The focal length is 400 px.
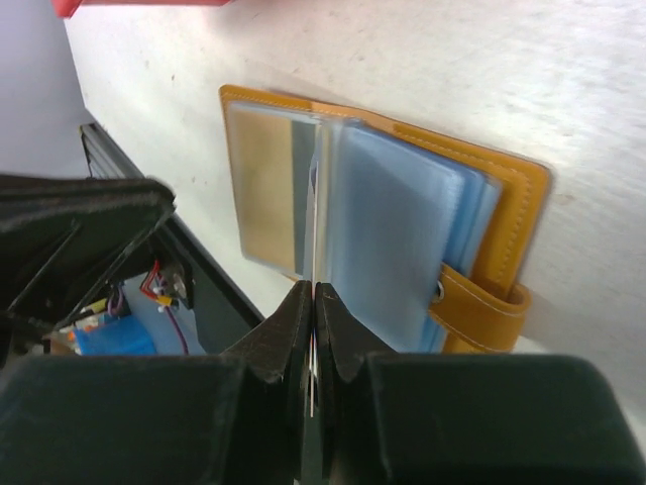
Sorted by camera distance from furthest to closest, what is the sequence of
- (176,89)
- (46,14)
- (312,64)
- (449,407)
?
(46,14), (176,89), (312,64), (449,407)

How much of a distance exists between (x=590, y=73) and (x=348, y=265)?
111 millimetres

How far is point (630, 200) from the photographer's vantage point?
10.2cm

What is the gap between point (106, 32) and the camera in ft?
1.278

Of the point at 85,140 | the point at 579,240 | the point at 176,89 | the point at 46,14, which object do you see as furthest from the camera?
the point at 85,140

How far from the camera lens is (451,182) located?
129 mm

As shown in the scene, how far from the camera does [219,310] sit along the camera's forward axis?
1.276 feet

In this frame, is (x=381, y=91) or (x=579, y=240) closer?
(x=579, y=240)

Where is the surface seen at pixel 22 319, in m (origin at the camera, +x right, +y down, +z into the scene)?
(-0.129, 0.034, 0.170)

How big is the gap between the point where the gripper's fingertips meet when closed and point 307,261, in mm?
53

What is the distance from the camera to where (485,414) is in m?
0.031

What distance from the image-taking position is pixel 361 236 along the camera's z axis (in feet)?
0.548

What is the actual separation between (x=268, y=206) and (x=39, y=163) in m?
0.604

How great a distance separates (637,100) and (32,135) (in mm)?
734

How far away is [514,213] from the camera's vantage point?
0.124 meters

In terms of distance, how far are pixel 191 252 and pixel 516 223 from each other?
1.068 feet

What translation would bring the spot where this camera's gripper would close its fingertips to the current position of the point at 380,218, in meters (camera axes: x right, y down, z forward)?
(0.026, -0.027, 0.007)

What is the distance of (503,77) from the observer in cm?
11.6

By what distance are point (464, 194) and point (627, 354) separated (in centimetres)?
6.6

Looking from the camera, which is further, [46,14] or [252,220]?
[46,14]

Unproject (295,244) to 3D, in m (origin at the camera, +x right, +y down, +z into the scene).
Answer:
(-0.013, 0.002, 0.204)

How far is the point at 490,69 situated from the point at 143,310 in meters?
0.748

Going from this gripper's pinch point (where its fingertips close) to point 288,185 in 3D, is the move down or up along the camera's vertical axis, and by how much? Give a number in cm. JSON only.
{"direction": "up", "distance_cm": 4.5}

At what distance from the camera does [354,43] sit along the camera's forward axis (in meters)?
0.155

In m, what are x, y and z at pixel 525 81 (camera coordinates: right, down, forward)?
(0.058, -0.045, 0.112)

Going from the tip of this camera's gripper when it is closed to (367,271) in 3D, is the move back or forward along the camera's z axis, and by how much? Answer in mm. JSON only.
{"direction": "forward", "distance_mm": 23}

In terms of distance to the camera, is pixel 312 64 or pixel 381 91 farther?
pixel 312 64
